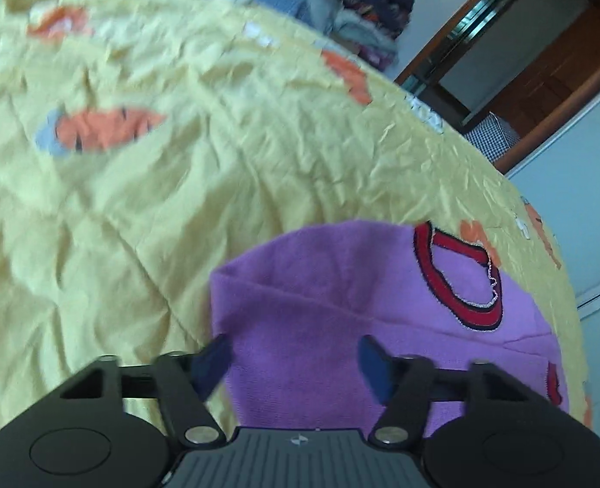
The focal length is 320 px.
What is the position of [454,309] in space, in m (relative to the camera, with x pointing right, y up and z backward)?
(0.143, -0.059, -0.270)

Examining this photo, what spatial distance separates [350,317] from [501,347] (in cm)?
21.3

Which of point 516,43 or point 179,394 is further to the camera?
point 516,43

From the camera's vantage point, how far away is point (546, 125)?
3.543 ft

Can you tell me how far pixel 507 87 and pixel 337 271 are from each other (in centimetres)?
282.9

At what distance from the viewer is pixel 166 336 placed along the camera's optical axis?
0.15 m

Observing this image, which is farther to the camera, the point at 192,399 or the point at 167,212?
the point at 167,212

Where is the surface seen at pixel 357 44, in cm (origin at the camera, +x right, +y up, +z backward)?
(33.3, 117.2, -161.2)

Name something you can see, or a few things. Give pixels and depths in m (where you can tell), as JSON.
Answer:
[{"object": "wooden doorway", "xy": [566, 67]}, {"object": "red cuff", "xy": [554, 382], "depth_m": 0.314}, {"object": "red collar", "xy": [460, 278], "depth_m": 0.300}, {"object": "yellow bedspread", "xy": [128, 217], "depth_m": 0.166}]

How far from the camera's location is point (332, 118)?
34.1 cm

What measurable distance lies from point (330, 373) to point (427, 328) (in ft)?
0.35

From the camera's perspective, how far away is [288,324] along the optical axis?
7.02 inches

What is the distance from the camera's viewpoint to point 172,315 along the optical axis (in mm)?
155

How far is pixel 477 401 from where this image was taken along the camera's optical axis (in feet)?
0.22

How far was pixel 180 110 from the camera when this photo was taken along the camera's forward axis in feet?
0.74

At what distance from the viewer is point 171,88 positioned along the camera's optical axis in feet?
0.77

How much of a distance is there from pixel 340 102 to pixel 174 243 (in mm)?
297

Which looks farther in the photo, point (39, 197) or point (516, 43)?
point (516, 43)
